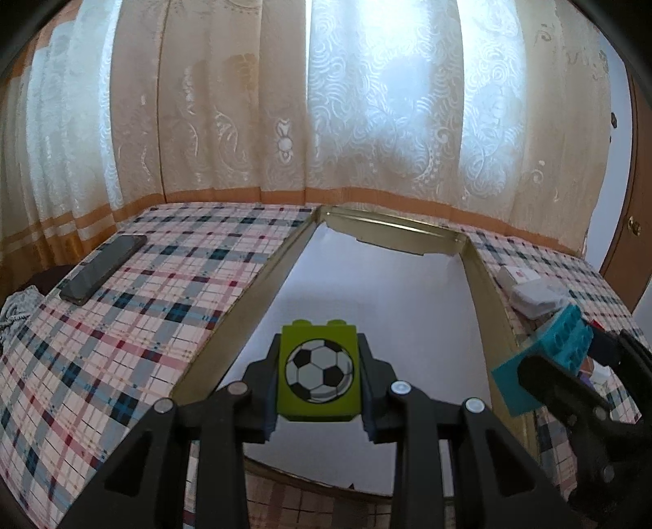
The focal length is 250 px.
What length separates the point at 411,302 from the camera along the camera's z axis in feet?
0.769

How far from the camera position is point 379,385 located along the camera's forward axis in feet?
0.269

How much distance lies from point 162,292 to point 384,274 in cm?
24.7

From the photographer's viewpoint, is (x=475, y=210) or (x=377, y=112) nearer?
(x=377, y=112)

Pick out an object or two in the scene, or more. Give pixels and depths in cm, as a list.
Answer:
- flat dark phone (104, 269): 24.6 cm
- lime-green plastic brick (319, 368): 9.1 cm
- tabletop (122, 326): 18.7 cm
- tray (253, 293): 17.8 cm

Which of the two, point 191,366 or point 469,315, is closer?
point 191,366

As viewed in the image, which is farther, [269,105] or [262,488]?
[269,105]

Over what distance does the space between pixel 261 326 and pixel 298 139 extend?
32.6 centimetres

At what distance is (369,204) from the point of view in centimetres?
45.1

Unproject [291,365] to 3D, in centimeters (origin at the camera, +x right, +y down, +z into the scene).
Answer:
(-1.1, 3.4, 9.2)

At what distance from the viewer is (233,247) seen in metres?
0.315

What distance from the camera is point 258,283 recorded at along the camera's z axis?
7.22 inches

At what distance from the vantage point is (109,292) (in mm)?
222

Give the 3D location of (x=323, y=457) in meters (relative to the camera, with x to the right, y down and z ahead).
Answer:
(0.003, 0.103, 0.116)

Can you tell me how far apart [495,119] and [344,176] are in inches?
12.44

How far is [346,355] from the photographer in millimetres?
95

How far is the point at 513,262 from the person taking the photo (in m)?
0.336

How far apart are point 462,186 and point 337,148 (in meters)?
0.246
